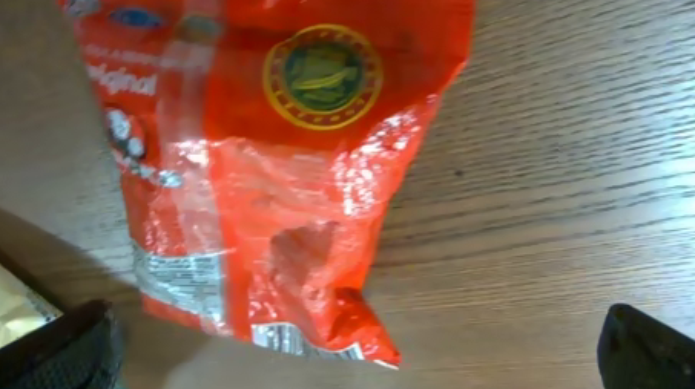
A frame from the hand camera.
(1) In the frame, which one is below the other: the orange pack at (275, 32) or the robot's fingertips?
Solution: The robot's fingertips.
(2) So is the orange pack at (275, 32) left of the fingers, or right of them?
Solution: Left.
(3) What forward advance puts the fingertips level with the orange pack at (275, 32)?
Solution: 2.2 in.
